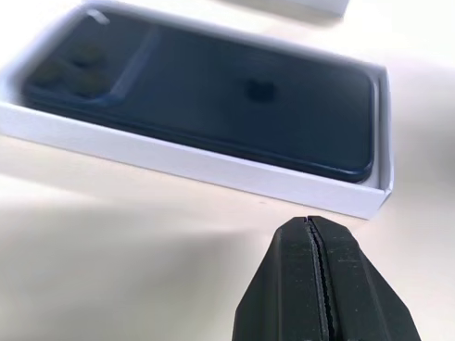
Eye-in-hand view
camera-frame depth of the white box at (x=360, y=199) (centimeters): 14.7
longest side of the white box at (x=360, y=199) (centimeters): 17.2
